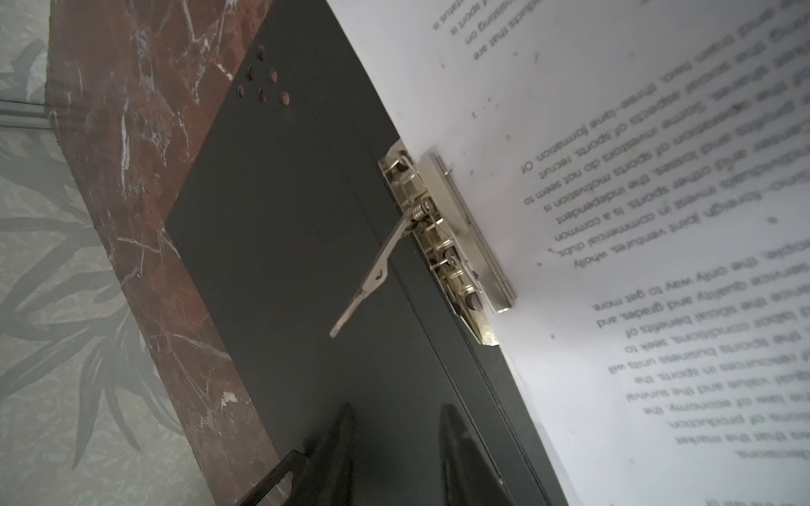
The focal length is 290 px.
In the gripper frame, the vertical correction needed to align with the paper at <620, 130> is 3.1 inches up.
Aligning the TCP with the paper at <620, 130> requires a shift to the right.
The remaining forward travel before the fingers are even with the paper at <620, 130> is 1.4 inches.
